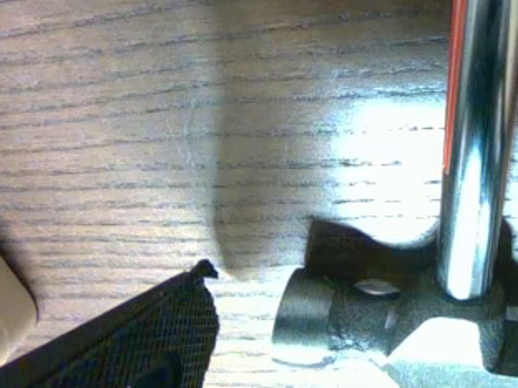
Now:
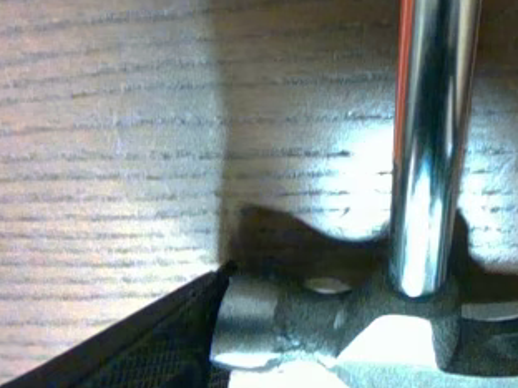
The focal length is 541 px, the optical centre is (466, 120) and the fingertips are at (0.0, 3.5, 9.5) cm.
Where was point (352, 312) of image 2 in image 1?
[402, 313]
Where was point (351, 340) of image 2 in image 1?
[401, 340]
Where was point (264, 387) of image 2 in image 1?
[320, 383]
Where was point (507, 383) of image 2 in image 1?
out of view
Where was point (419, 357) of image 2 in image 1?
[466, 358]
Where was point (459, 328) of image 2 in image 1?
[505, 330]
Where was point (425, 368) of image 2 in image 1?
[472, 369]
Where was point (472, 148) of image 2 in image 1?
out of view
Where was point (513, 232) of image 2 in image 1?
out of view
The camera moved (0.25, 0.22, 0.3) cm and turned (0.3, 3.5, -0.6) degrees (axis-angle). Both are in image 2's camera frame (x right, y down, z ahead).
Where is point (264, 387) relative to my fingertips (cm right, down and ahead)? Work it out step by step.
In image 1: (320, 383)
Lens distortion: small
Without the rotation = (320, 383) rotated by (-0.3, -3.5, 0.6) degrees = (281, 390)
Shift in x = 281 - 264 = 17 px
Pixels from centre = 281 - 466 = -185 px
Depth = (focal length * move right - pixels from centre * move ahead) / shift = (541 * 0.25 - (-185) * 0.3) / 17 = (135.25 - (-55.5)) / 17 = 190.75 / 17 = 11.2 cm
Right of the camera = (x - centre x) * depth / focal length = (264 - 466) * 11.2 / 541 = -4.2 cm
Down from the camera = (y - centre y) * depth / focal length = (387 - 120) * 11.2 / 541 = 5.5 cm
From the fingertips = (right, down, depth) - fingertips = (-4.2, 5.5, 11.2) - (0.0, 3.5, 9.5) = (-4.2, 2.0, 1.7) cm
Is that point where the fingertips would close? no
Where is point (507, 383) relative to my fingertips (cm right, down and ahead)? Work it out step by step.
In image 1: out of view, so can't triangulate
Depth by eye ~ 9.0 cm
Right of the camera = (x - centre x) * depth / focal length = (507 - 466) * 9.0 / 541 = 0.7 cm
Down from the camera = (y - centre y) * depth / focal length = (383 - 120) * 9.0 / 541 = 4.4 cm
From the fingertips = (right, down, depth) - fingertips = (0.7, 4.4, 9.0) - (0.0, 3.5, 9.5) = (0.7, 0.9, -0.5) cm
Is that point where the fingertips would close? yes
